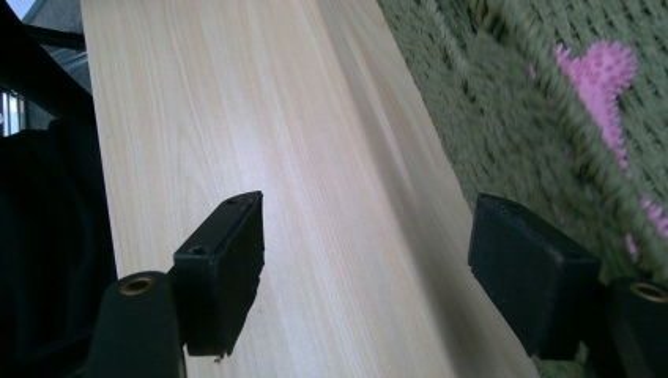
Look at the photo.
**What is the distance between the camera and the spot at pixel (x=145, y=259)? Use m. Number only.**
0.237

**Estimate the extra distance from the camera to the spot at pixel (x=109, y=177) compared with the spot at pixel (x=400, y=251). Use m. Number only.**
0.054

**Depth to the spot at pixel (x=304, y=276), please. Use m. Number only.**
0.213

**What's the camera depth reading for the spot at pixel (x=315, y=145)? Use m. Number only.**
0.233

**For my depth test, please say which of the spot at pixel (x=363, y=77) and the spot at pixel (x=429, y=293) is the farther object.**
spot at pixel (x=363, y=77)

